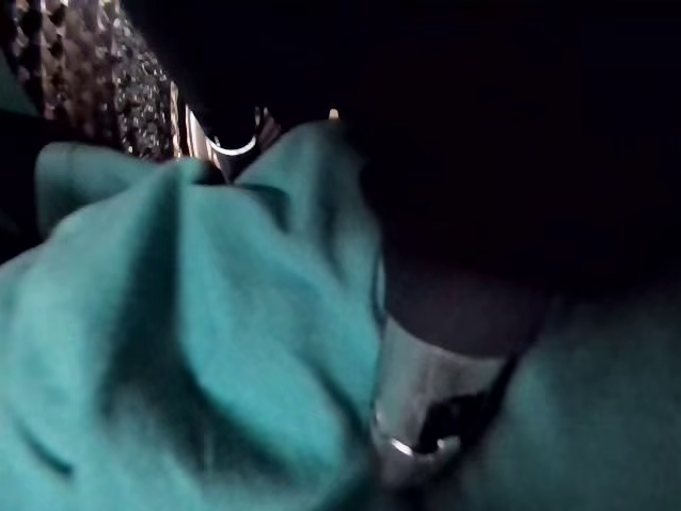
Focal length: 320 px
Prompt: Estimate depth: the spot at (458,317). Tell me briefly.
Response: About 1.7 inches.

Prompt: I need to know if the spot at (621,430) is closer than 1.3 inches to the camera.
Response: No.

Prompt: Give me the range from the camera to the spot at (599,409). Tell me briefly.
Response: Maybe 1.9 inches.

